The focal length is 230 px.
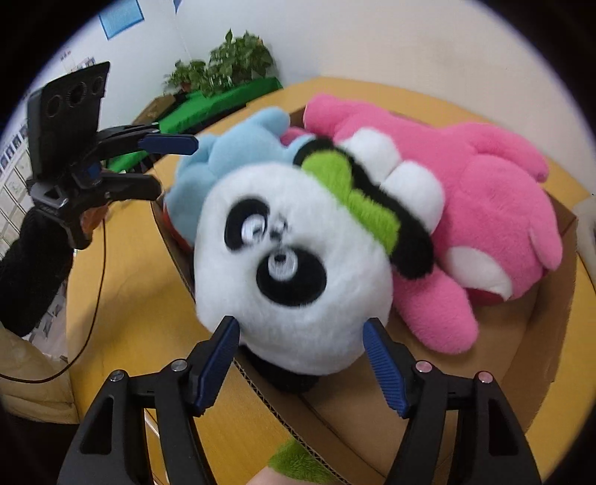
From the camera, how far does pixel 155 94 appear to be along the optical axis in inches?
58.70

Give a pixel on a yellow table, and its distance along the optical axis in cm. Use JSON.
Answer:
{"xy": [123, 306], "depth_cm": 28.6}

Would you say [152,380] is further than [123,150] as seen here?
No

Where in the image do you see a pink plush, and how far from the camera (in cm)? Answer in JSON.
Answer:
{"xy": [484, 209], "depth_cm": 13.1}

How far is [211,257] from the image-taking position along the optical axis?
0.132 meters

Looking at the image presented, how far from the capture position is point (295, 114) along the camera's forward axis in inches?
13.18

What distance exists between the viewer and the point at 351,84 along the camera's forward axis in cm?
62.7

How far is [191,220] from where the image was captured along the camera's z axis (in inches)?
8.47

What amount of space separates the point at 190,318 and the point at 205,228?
0.160 m

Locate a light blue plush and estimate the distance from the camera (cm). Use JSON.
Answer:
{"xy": [238, 149], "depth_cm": 21.1}

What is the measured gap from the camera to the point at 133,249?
360 millimetres

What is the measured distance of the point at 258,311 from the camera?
0.120 metres

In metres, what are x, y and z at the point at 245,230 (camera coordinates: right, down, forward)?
(-0.031, -0.015, 0.127)

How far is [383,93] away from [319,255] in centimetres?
67.8

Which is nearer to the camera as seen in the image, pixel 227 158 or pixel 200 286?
pixel 200 286

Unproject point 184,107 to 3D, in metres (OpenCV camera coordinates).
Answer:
(-0.709, -0.921, 1.055)

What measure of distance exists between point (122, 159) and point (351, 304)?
1308mm

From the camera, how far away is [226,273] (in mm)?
125

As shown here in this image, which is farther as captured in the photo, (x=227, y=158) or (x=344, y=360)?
(x=227, y=158)

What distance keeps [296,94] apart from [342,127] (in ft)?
1.867

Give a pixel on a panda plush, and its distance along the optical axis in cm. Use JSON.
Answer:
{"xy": [294, 269], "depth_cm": 12.1}

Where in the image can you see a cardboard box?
(536, 366)
